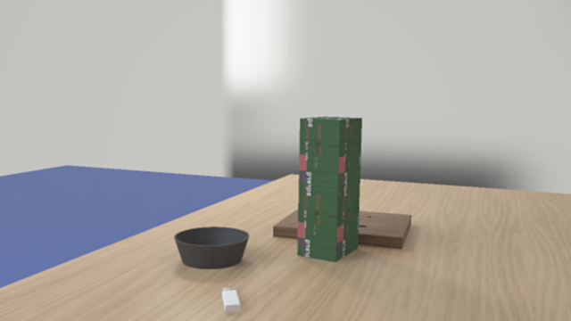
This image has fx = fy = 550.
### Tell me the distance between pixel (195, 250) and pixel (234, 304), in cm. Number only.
13.3

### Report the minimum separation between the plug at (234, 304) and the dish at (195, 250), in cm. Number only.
7.5

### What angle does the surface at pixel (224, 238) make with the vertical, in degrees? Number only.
17

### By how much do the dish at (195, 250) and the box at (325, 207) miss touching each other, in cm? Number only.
6.3

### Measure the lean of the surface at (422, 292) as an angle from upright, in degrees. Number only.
90

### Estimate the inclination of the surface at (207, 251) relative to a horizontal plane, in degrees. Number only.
73

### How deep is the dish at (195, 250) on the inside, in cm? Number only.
2.7

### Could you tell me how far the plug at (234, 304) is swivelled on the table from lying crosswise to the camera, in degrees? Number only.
79

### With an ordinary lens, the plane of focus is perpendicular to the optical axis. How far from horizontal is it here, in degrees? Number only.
83

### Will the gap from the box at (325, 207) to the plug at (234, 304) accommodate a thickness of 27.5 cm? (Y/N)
N

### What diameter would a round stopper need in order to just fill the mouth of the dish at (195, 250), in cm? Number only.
8.8

